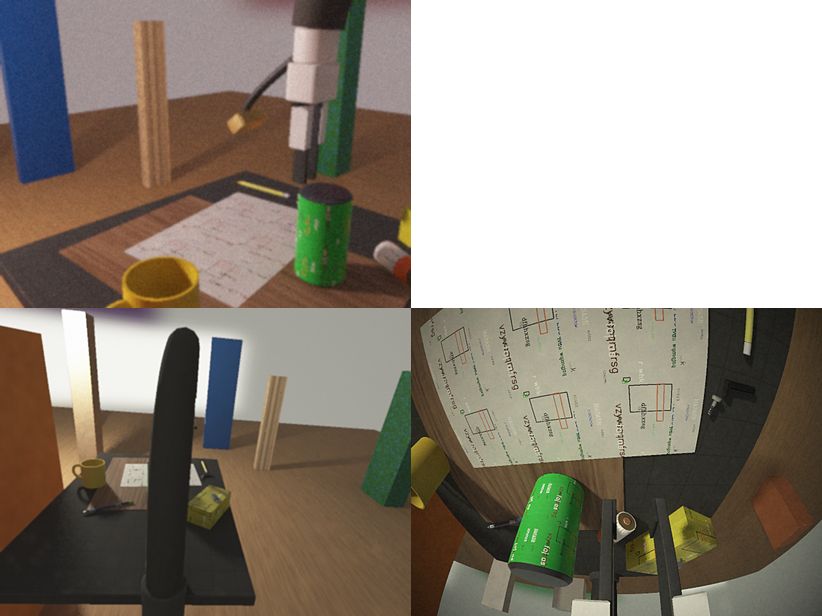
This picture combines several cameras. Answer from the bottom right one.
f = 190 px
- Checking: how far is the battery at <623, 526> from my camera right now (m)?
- 0.248 meters.
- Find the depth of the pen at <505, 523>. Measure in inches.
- 11.6 inches.
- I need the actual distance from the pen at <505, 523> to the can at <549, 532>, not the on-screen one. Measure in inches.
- 8.2 inches.
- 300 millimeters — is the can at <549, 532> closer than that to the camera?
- Yes.
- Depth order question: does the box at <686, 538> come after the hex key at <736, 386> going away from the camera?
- Yes.
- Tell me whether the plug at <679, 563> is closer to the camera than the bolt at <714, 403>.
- No.
